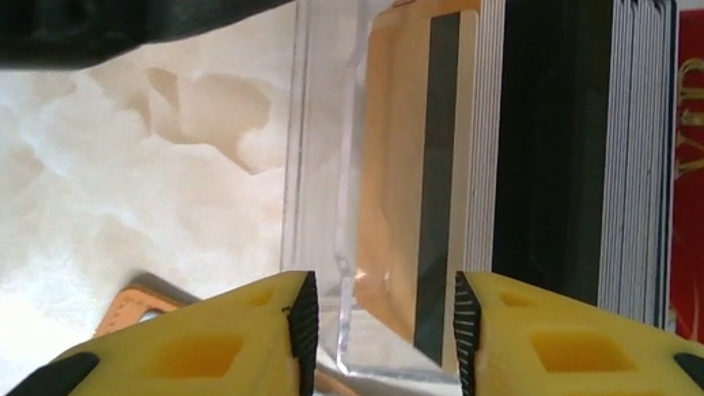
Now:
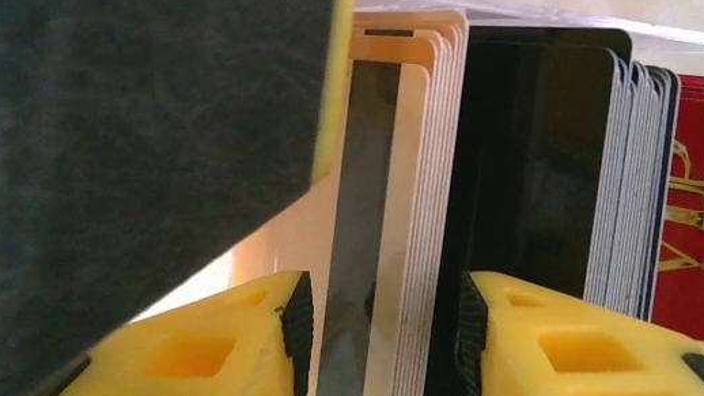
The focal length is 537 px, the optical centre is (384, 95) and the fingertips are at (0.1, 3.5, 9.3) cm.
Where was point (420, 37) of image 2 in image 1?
out of view
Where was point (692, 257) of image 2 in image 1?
out of view
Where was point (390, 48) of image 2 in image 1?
[453, 2]
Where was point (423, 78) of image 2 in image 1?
[474, 18]
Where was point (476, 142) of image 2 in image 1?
[526, 70]
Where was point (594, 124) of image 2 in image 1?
[604, 48]
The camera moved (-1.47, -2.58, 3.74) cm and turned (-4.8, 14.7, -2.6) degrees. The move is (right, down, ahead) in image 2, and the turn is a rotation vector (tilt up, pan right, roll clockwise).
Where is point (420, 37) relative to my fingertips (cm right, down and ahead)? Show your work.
Same point in image 1: out of view, so can't triangulate
Estimated depth ≈ 8.0 cm
Right of the camera = (x − centre x) × depth ÷ focal length = (420 − 384) × 8.0 ÷ 537 = 0.5 cm
Down from the camera = (y − centre y) × depth ÷ focal length = (37 − 95) × 8.0 ÷ 537 = -0.9 cm
From the fingertips = (right, down, depth) − fingertips = (0.5, -0.9, 8.0) − (0.1, 3.5, 9.3) = (0.4, -4.4, -1.3) cm
Between the fingers? no
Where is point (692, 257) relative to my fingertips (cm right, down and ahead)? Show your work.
Same point in image 1: out of view, so can't triangulate
Estimated depth ≈ 10.0 cm
Right of the camera = (x − centre x) × depth ÷ focal length = (692 − 384) × 10.0 ÷ 537 = 5.7 cm
Down from the camera = (y − centre y) × depth ÷ focal length = (257 − 95) × 10.0 ÷ 537 = 3.0 cm
From the fingertips = (right, down, depth) − fingertips = (5.7, 3.0, 10.0) − (0.1, 3.5, 9.3) = (5.6, -0.5, 0.7) cm
Between the fingers? no
